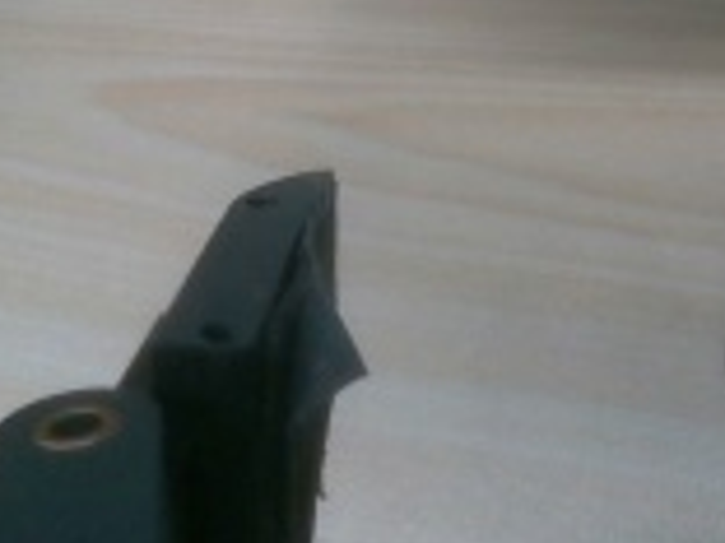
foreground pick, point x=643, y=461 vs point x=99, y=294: point x=643, y=461
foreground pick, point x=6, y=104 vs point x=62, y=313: point x=62, y=313
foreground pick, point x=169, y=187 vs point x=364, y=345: point x=364, y=345
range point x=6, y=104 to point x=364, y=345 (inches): 4.0
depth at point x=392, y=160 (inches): 7.3
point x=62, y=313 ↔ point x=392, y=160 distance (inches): 2.5
